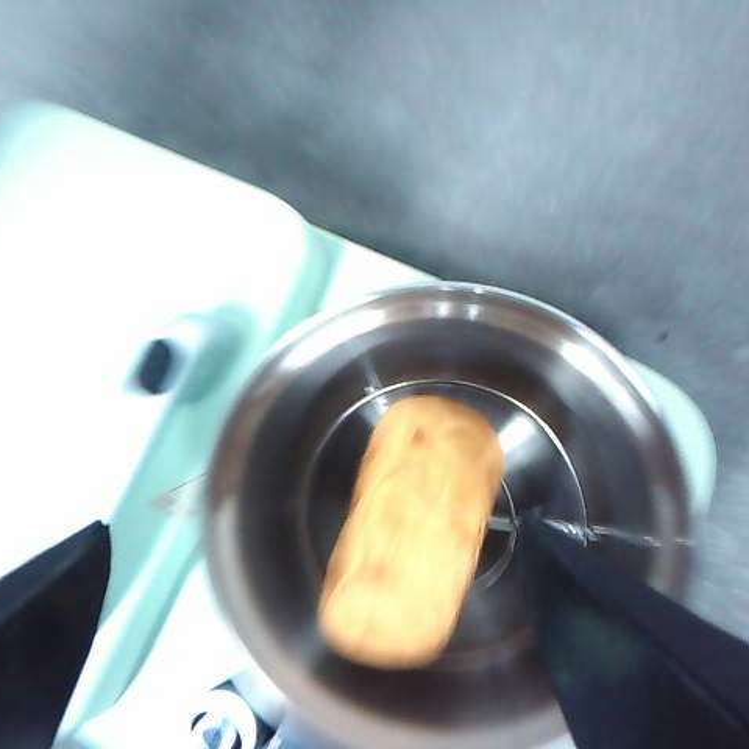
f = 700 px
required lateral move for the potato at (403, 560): right
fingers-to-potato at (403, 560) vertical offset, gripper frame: 6.5 cm down
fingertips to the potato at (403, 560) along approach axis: 8.3 cm
